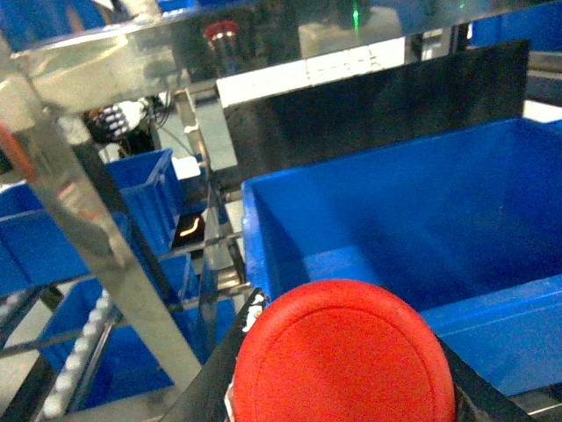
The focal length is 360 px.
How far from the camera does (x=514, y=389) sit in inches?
13.59

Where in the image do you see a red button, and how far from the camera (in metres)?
(342, 352), 0.064 metres

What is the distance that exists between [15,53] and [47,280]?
739mm

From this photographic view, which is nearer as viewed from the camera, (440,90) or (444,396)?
(444,396)

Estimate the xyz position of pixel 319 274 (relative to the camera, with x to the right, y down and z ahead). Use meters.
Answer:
(0.050, 0.091, 0.581)

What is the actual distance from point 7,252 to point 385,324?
2.937 ft

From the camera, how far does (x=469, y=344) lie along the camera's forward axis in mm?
287

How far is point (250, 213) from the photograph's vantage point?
0.46 m

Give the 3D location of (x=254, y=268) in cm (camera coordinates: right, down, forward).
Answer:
(-3.5, 5.0, 35.7)

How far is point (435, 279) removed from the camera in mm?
525

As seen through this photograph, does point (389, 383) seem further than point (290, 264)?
No

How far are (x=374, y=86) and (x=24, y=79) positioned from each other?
0.45 metres

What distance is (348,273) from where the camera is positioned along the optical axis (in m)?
0.57

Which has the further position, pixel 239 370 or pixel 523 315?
pixel 523 315

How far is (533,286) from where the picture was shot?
27.3cm

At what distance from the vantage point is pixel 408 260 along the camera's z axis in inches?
22.46

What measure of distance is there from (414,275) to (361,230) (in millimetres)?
123

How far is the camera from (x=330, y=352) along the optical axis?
0.210ft
